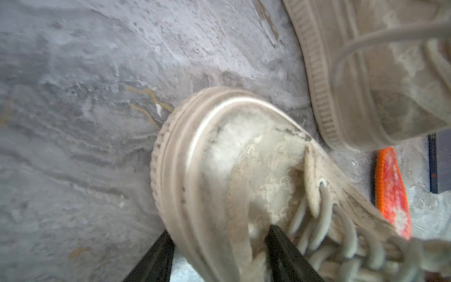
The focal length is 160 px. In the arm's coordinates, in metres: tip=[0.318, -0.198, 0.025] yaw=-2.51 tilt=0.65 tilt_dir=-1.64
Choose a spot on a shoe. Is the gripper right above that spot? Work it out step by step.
Shoe: pixel (379, 74)
Spot straight below the gripper: (213, 224)
Error right in the image ~ 0.105 m
Error up in the image ~ 0.096 m
Image right, in the arm's axes = (cos(yaw), sin(yaw)) = (cos(-2.51), sin(-2.51)) = (-0.807, -0.590)
Image up, in the arm's axes = (-sin(yaw), cos(yaw)) = (0.590, -0.807)
Move = error right * image right + error up * image up = 0.105 * (-0.807, -0.590) + 0.096 * (0.590, -0.807) = (-0.028, -0.139) m
New position = tip + move = (0.318, -0.198) + (-0.028, -0.139) = (0.290, -0.337) m
Distance to move = sqrt((-0.028)**2 + (-0.139)**2) = 0.142 m
Lined up (within 0.02 m)? 0.142 >= 0.02, so no
